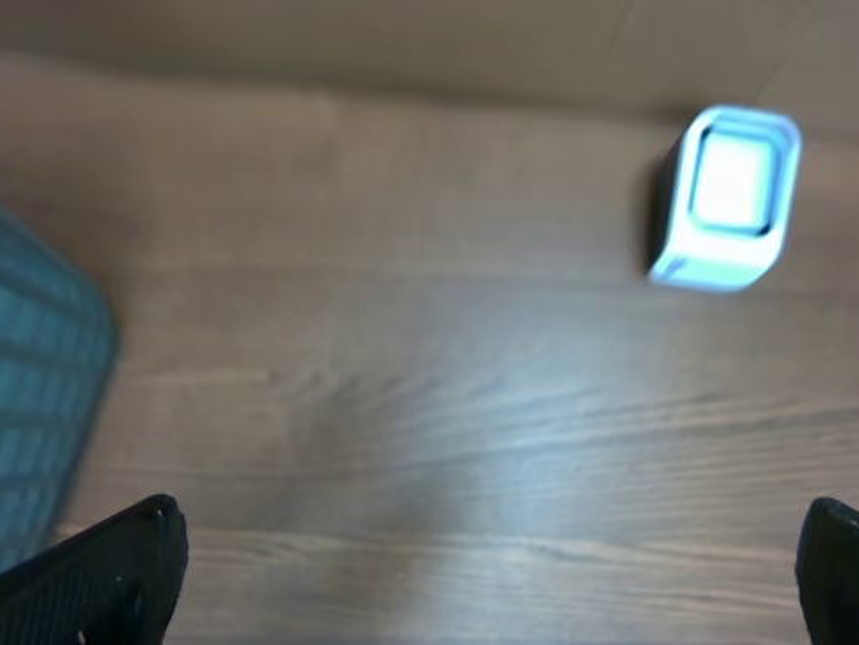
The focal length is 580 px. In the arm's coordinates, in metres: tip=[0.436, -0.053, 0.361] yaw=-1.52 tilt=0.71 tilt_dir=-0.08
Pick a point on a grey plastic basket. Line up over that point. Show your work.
Grey plastic basket: at (9, 316)
Going straight down, the gripper lands at: (428, 485)
Gap right in the picture ≈ -0.231 m
Gap up in the picture ≈ 0.088 m
Picture right, in the arm's axes = (cos(yaw), sin(yaw)) = (cos(-1.52), sin(-1.52)) = (0.051, -0.999)
Picture up, in the arm's axes = (-sin(yaw), cos(yaw)) = (0.999, 0.051)
Move = gap right * picture right + gap up * picture up = -0.231 * (0.051, -0.999) + 0.088 * (0.999, 0.051) = (0.076, 0.235) m
Target = tip + move = (0.436, -0.053) + (0.076, 0.235) = (0.512, 0.182) m
Length of the move = sqrt(0.076^2 + 0.235^2) = 0.247 m
Already lined up (within 0.02 m)? 0.247 >= 0.02, so no
